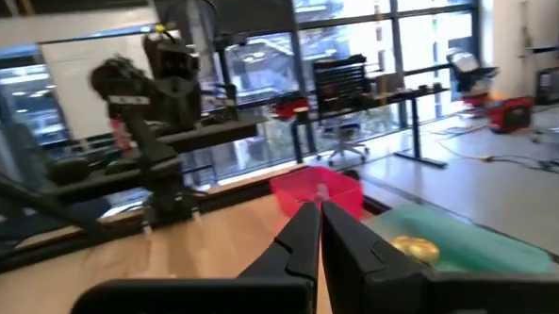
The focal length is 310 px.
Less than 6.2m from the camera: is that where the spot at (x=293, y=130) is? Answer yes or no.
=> yes
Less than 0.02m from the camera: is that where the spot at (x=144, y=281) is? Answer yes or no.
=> no
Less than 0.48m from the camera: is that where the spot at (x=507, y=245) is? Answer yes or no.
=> yes
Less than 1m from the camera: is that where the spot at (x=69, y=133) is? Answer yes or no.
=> no
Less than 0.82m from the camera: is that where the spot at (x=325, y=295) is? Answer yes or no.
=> yes
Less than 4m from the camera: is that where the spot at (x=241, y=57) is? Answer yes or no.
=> yes
